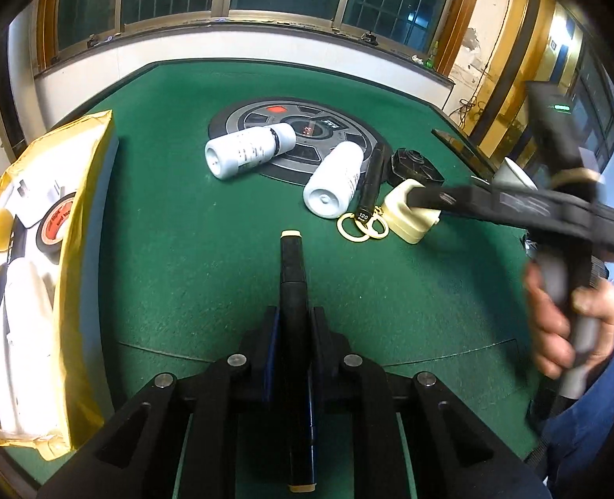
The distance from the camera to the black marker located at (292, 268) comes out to 133 mm.
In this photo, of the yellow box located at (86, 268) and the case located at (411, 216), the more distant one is the case.
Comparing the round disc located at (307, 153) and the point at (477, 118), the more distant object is the point at (477, 118).
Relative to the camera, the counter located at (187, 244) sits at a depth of 139 mm.
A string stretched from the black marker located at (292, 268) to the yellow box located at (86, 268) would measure 115 mm.
